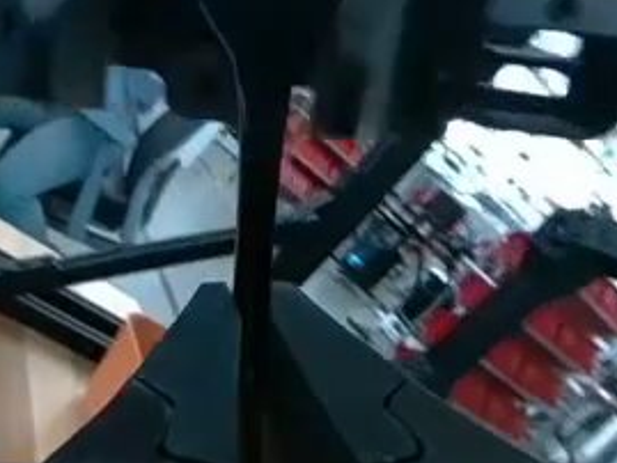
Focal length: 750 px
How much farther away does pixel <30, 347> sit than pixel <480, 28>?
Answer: 18.4 inches
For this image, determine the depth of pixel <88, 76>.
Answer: 6.3 inches
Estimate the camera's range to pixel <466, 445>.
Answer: 2.6 inches
